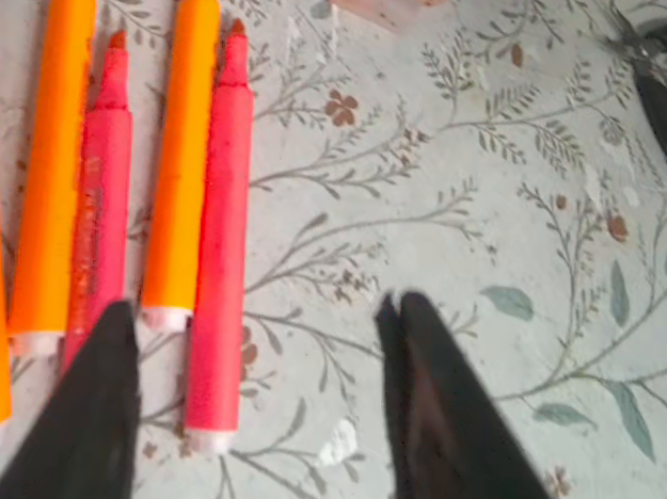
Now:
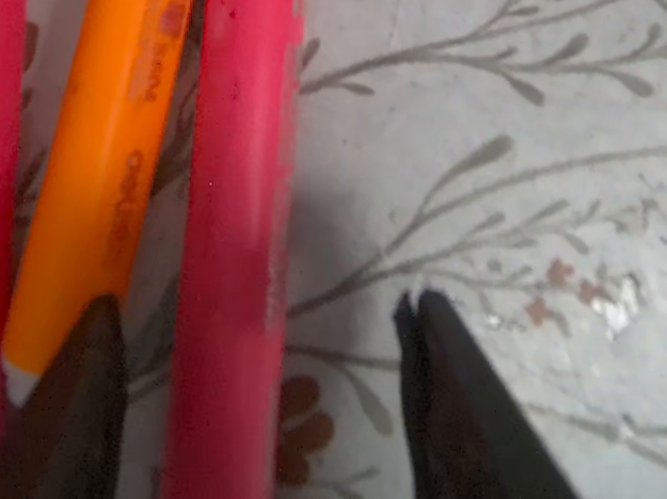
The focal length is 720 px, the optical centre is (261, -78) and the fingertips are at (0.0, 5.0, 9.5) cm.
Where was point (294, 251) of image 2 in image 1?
[246, 264]
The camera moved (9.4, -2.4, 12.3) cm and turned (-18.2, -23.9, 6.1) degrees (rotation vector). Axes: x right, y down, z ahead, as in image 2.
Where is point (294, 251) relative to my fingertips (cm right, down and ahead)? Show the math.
In image 1: (246, 264)
Lens distortion: small
With the camera's turn undone = (246, 264) rotated by (18.2, 23.9, -6.1) degrees = (576, 12)
Parallax in x = 576 - 294 = 282 px
Pixels from centre = 576 - 261 = 315 px
Depth = (focal length × move right - pixels from centre × move ahead) / parallax = (720 × 9.4 - 315 × 12.3) / 282 = (6768 - 3874.5) / 282 = 2893.5 / 282 = 10.3 cm
Right of the camera ≈ 0.5 cm
Down from the camera ≈ 4.4 cm
From the fingertips = (right, down, depth) - fingertips = (0.5, 4.4, 10.3) - (0.0, 5.0, 9.5) = (0.5, -0.6, 0.8) cm
Between the fingers? maybe
